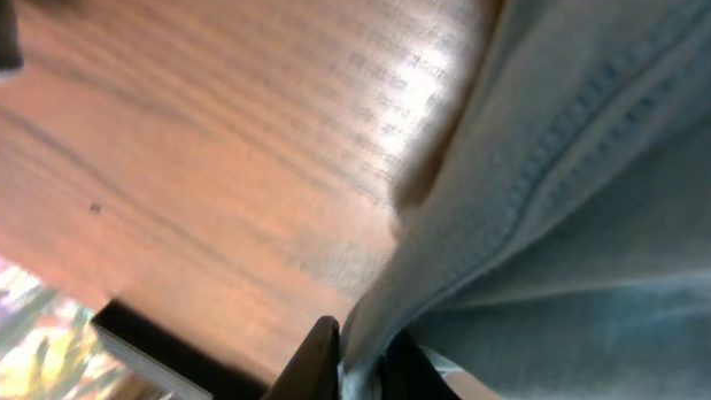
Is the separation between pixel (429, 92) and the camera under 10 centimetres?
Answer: yes
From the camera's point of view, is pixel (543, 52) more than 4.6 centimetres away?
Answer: yes
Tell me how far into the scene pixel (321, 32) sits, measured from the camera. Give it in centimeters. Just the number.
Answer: 8.6
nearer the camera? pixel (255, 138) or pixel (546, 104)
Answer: pixel (546, 104)
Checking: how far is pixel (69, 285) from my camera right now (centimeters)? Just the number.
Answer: 29.5
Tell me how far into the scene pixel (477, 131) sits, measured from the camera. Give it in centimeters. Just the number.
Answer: 8.4
